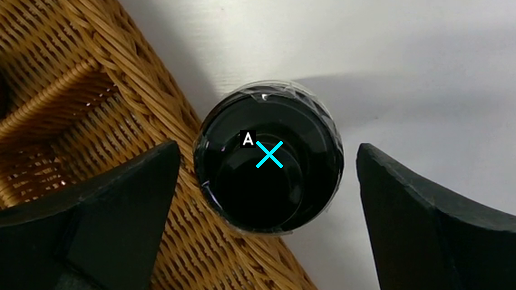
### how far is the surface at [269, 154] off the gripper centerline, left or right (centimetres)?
Estimate: 0.3cm right.

